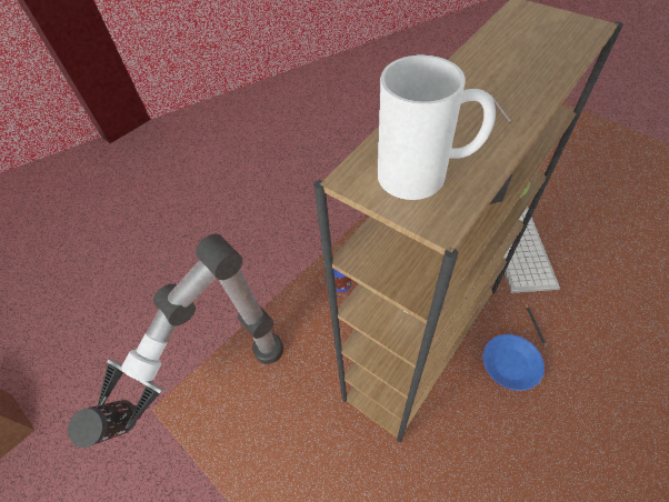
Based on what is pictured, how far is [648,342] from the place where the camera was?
42.99 inches

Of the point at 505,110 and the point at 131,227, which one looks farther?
the point at 131,227

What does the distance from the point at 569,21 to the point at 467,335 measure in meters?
0.742

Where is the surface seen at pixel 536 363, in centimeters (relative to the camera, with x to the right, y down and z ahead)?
(48.9, 27.4, 106.3)

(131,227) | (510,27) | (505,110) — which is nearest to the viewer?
(505,110)

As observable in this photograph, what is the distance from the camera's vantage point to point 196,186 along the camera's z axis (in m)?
2.774

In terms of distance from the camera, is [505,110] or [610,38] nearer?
[505,110]

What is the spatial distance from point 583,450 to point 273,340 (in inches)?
29.16

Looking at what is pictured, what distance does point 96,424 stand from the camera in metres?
0.763

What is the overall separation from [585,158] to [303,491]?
4.397 feet

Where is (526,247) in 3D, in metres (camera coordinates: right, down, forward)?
(0.549, -0.010, 1.260)

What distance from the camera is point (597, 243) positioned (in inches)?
50.15

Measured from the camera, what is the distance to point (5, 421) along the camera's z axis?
5.852 ft

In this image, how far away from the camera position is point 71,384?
2052 mm

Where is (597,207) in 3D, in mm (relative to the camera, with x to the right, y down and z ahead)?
(808, -134, 1353)

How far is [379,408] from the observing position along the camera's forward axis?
102.6cm

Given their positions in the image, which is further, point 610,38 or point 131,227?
point 131,227

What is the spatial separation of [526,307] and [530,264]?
0.430 ft

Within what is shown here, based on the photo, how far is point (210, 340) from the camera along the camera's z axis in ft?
7.040

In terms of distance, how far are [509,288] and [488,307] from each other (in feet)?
0.283

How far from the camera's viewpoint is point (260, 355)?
42.96 inches

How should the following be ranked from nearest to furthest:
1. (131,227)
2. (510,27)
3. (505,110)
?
(505,110)
(510,27)
(131,227)

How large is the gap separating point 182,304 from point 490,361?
73.2cm
